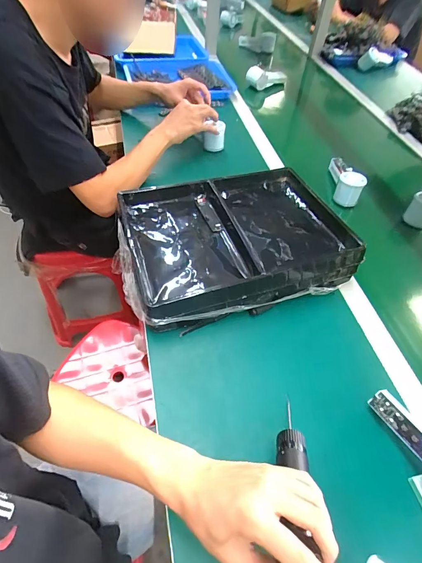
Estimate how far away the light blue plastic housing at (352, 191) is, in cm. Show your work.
Edges: (357, 172), (340, 206)
Physical size: about 8.6 cm
Apparent size = sqrt((357 - 340)^2 + (206 - 172)^2) = 38 px
Focal length: about 330 px
Depth = focal length * physical size / apparent size = 330 * 8.6 / 38 = 74.7 cm
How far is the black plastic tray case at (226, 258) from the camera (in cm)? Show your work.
Edges: (123, 283), (365, 247)
Physical size: about 44.4 cm
Apparent size = sqrt((365 - 123)^2 + (283 - 247)^2) = 245 px
Depth = focal length * physical size / apparent size = 330 * 44.4 / 245 = 59.8 cm
